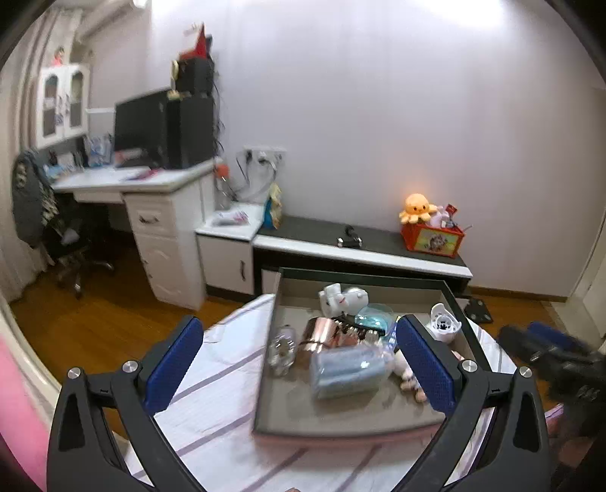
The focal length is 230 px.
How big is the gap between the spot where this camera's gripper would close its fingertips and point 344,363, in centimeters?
12.1

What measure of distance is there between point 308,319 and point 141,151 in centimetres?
157.7

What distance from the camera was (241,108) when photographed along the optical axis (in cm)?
111.4

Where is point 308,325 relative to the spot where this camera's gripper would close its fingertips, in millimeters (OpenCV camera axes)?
(13, 60, 148)

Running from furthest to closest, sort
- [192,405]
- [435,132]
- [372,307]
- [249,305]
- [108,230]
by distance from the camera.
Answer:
[108,230] → [435,132] → [249,305] → [372,307] → [192,405]

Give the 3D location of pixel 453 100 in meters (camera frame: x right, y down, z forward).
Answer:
(0.880, -0.836, 0.888)

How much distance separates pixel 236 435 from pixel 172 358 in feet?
0.605

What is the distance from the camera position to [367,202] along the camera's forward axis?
4.244ft

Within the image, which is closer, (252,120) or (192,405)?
(192,405)

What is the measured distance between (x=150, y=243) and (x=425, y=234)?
140.6 centimetres

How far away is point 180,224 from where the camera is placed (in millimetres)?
961

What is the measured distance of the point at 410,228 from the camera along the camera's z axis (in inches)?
46.79

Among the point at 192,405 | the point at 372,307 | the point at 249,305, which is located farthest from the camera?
the point at 249,305

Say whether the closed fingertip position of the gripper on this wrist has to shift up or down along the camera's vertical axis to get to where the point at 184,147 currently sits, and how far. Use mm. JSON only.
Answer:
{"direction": "up", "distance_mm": 521}

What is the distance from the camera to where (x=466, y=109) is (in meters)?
0.890

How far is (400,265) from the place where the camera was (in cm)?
103.4

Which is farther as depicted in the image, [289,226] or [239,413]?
[289,226]

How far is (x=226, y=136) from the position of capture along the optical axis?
121.0 centimetres

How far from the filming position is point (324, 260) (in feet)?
3.587

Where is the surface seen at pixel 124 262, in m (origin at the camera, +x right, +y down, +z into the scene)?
(-1.350, 0.101, 1.462)

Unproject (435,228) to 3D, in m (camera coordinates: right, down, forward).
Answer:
(0.731, -0.112, 1.078)

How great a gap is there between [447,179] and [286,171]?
96.0cm

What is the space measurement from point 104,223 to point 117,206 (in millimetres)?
421

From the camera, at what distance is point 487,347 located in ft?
0.901

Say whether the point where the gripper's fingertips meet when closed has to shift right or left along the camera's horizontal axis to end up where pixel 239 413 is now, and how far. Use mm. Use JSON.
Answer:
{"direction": "left", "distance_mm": 63}

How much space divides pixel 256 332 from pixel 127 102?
1616mm

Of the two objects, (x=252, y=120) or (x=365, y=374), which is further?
(x=252, y=120)
